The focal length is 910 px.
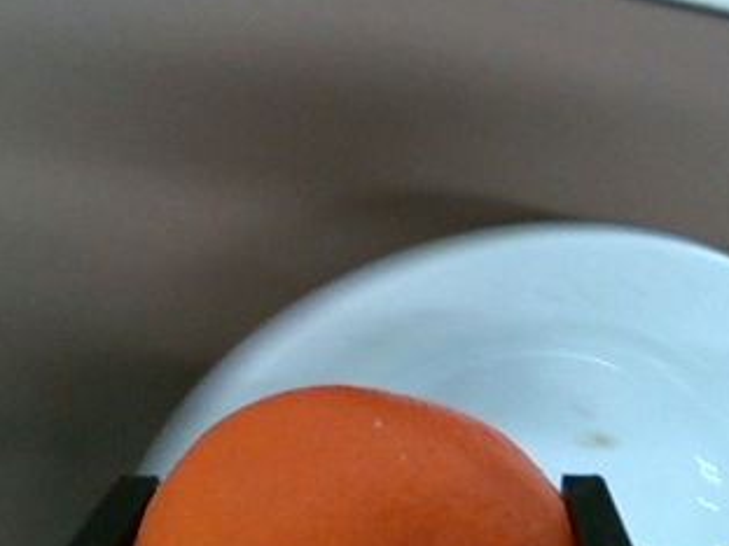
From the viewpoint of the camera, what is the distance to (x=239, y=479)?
0.136 m

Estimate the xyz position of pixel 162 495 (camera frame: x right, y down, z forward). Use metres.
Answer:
(-0.030, 0.033, 0.142)

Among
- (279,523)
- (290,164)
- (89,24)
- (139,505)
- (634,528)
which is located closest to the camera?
(279,523)

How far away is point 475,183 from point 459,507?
0.130 m

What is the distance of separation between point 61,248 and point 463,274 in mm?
104

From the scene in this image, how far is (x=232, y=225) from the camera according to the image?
0.243m

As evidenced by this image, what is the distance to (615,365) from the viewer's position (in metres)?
0.266

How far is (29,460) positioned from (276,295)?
8.3cm

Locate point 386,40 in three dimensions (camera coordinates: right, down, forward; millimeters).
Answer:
(6, -60, 228)

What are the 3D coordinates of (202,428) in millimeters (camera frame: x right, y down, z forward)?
(-42, 40, 245)

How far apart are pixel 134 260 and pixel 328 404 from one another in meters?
0.113

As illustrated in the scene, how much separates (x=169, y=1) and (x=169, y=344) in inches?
3.66

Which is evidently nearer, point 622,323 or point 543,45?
point 543,45

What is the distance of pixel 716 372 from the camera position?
0.883 feet

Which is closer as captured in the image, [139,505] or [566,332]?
[139,505]

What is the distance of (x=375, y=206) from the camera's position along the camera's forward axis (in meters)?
0.246

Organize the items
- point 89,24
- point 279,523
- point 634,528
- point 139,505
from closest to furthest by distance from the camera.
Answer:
point 279,523, point 139,505, point 89,24, point 634,528

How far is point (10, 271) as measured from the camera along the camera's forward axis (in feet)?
0.788

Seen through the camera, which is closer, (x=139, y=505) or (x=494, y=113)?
(x=139, y=505)

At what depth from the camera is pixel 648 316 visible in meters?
0.255

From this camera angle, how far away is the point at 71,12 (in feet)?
0.707

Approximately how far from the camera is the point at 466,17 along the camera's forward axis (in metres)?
0.228

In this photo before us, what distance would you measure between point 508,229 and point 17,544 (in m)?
0.166
